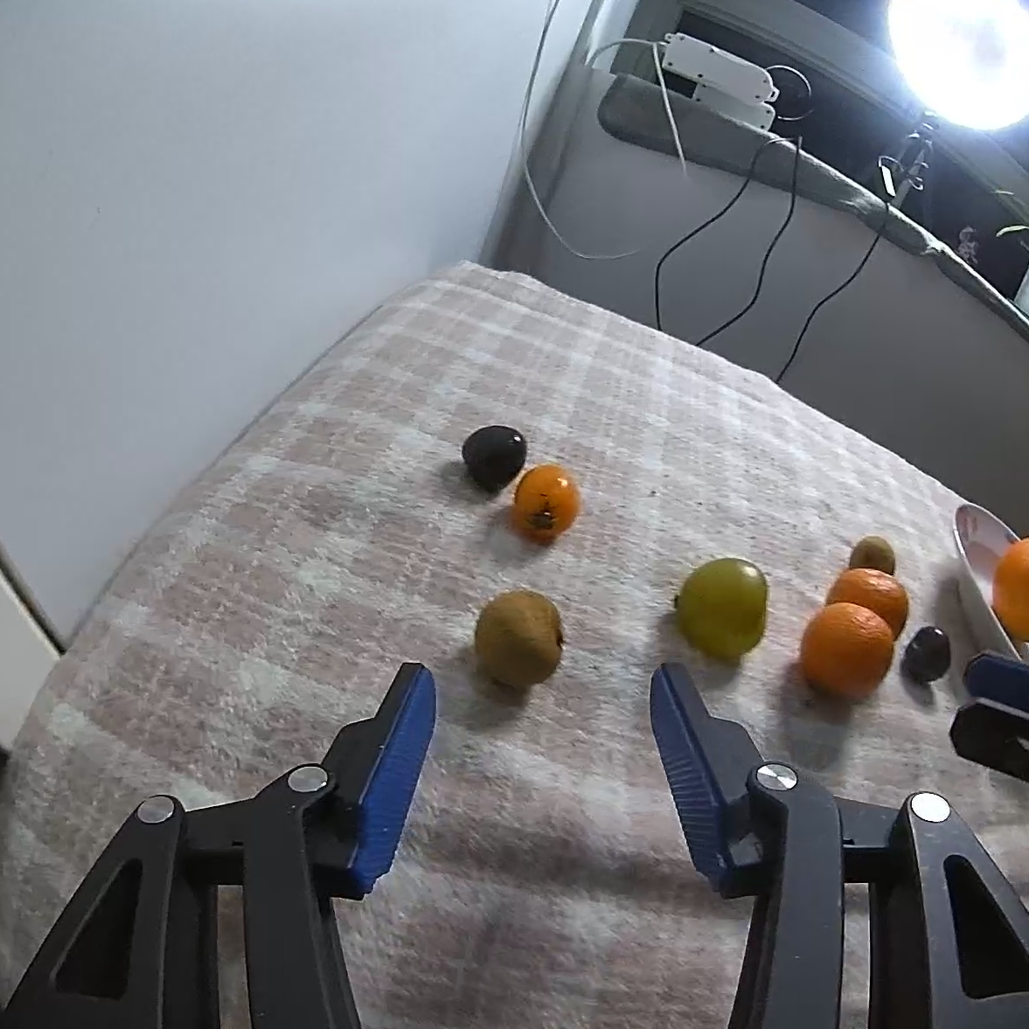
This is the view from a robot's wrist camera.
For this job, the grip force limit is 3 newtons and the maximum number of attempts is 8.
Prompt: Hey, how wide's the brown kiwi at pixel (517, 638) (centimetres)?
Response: It's about 2.4 centimeters across.

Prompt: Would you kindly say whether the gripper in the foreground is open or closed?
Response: The gripper is open, with a clear gap between its fingers.

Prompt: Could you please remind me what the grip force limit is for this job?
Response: The grip force limit for this job is 3 newtons.

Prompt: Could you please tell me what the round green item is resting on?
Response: The round green item is resting on a checked fabric surface.

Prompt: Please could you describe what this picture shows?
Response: The picture shows a black gripper with blue finger pads in front of several round fruits on a pale checked cloth, with a bowl at the right edge, cables and a bright lamp in the background.

